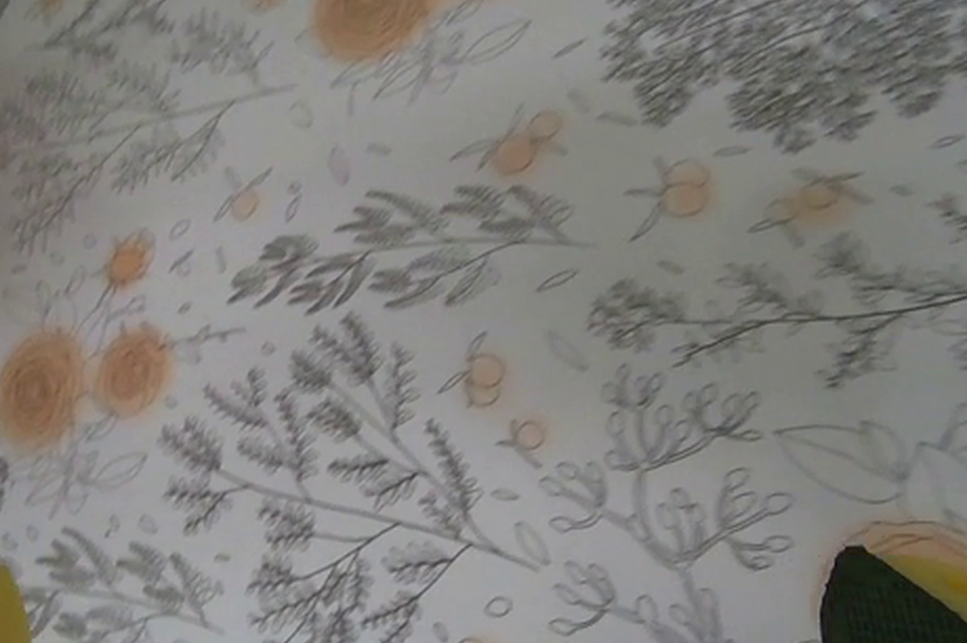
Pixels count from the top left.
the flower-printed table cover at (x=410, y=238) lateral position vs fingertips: left by 0.003 m
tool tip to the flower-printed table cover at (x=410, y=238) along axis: 0.147 m
